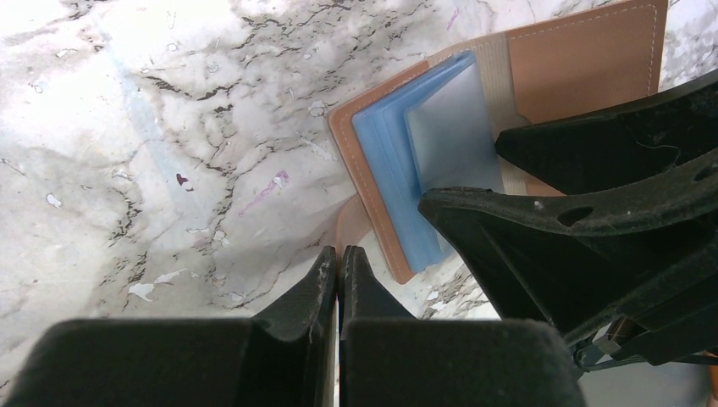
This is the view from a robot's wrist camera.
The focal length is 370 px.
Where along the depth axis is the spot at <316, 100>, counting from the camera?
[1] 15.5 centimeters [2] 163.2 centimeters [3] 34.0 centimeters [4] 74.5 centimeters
1

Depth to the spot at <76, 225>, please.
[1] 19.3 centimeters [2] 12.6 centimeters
2

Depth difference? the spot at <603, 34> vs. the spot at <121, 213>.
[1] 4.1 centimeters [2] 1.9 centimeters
1

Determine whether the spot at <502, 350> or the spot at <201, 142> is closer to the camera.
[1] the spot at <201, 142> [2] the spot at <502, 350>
2

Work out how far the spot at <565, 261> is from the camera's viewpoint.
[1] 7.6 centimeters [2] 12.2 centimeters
2

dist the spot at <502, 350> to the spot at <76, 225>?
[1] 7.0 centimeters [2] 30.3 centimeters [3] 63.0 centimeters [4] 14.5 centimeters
4

